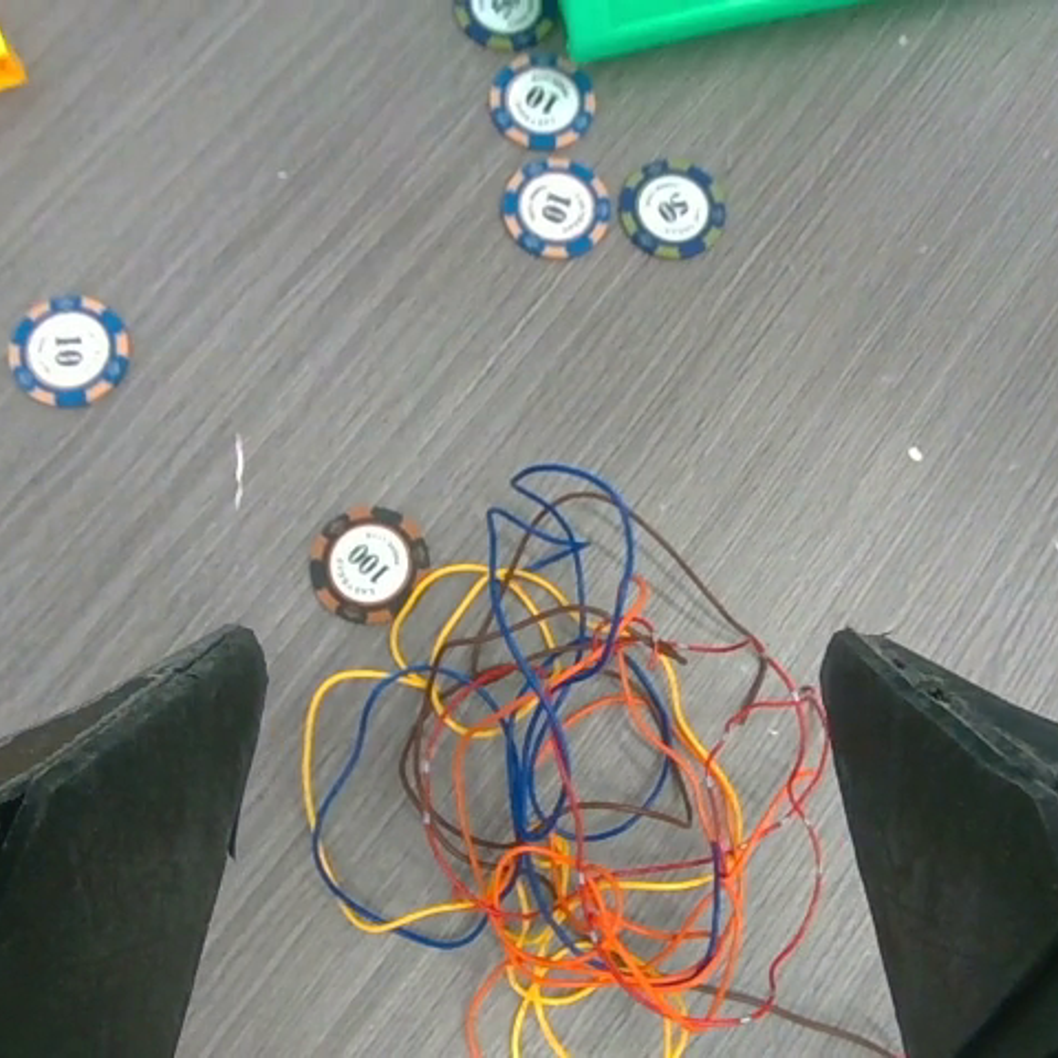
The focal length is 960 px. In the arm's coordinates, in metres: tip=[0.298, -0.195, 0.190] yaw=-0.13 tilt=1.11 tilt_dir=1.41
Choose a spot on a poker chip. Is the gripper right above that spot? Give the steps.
Poker chip: at (71, 347)
Where the gripper would land: (532, 706)
Gap right in the picture ≈ -0.161 m
Gap up in the picture ≈ 0.123 m
Picture right, in the arm's axes = (cos(yaw), sin(yaw)) = (cos(-0.13), sin(-0.13)) = (0.992, -0.130)
Picture up, in the arm's axes = (-sin(yaw), cos(yaw)) = (0.130, 0.992)
Move = gap right × picture right + gap up × picture up = -0.161 × (0.992, -0.130) + 0.123 × (0.130, 0.992) = (-0.144, 0.143) m
Target = tip + move = (0.298, -0.195) + (-0.144, 0.143) = (0.154, -0.052) m
Length of the move = √((-0.144)² + 0.143²) = 0.203 m
Lined up (within 0.02 m)? 0.203 ≥ 0.02, so no
